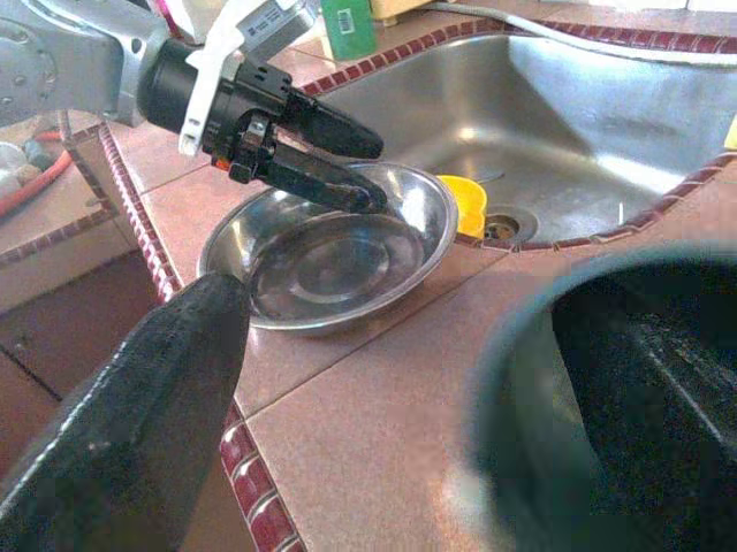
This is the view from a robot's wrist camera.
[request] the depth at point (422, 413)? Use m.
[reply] ~0.192 m.
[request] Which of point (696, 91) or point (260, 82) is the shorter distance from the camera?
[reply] Point (260, 82).
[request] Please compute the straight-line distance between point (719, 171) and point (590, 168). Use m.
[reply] ~0.287 m.
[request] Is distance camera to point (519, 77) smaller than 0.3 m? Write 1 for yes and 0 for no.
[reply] 0
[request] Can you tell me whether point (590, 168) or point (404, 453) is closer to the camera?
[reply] Point (404, 453).
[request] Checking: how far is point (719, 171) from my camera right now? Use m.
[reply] ~0.267 m.
